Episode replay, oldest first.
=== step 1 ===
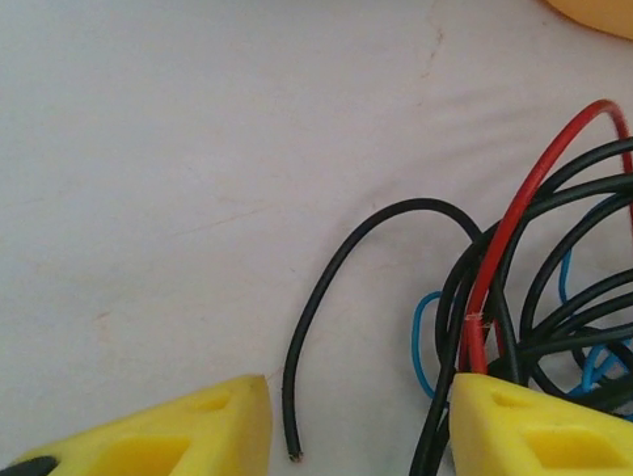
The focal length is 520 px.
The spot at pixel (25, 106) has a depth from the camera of 0.159 metres.
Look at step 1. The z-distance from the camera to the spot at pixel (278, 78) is 0.169 metres.
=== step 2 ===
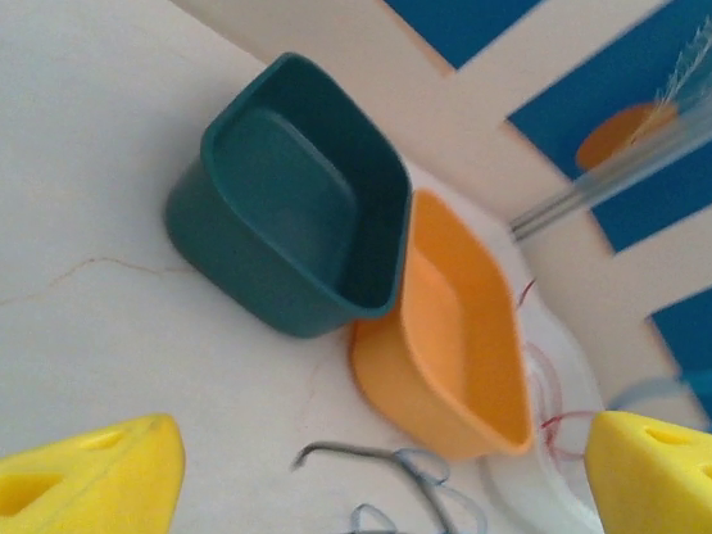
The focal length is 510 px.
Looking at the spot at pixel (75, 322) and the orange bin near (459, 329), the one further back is the orange bin near (459, 329).
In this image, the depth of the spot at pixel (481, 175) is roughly 0.784 metres.
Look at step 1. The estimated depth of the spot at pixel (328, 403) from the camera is 0.140 metres.
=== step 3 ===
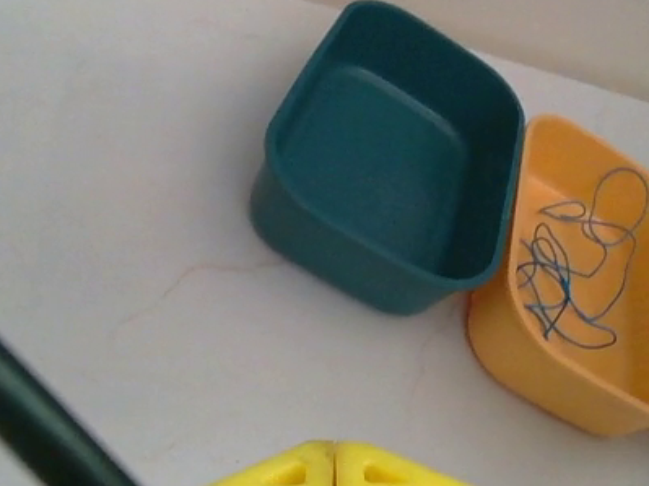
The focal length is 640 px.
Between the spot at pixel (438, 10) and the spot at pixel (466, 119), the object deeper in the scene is the spot at pixel (438, 10).
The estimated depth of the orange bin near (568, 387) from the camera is 0.389 metres.
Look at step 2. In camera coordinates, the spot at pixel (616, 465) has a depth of 0.083 metres.
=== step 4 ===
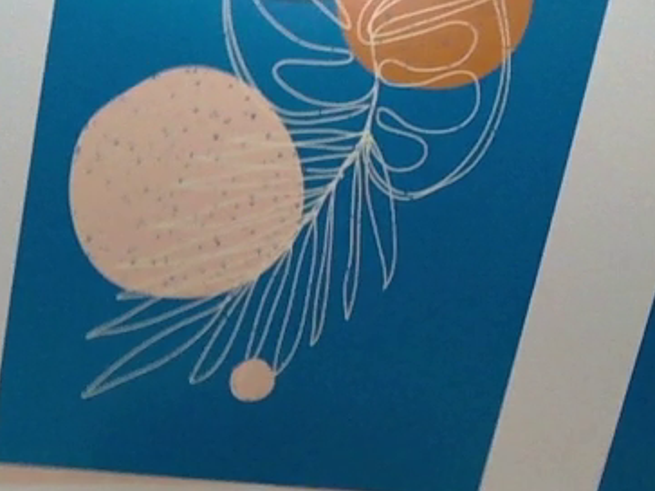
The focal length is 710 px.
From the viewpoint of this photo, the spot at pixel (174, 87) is 0.497 metres away.
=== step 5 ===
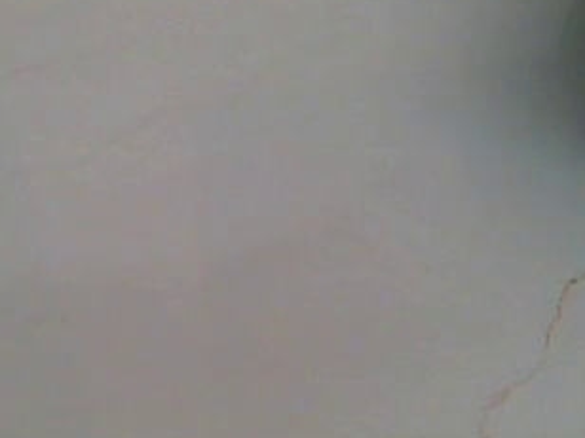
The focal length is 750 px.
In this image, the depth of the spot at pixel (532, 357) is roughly 0.204 metres.
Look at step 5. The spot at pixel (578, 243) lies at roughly 0.236 metres from the camera.
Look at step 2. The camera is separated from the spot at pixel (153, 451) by 0.087 metres.
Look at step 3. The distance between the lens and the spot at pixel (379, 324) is 0.412 metres.
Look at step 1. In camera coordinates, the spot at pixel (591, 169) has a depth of 0.168 metres.
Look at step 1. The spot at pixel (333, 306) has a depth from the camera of 0.148 metres.
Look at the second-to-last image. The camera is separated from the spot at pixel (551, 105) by 0.595 metres.
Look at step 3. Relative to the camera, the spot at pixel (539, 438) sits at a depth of 0.417 metres.
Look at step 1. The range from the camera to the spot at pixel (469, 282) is 0.125 metres.
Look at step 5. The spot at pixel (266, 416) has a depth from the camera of 0.185 metres.
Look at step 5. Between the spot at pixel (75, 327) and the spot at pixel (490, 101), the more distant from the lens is the spot at pixel (490, 101).
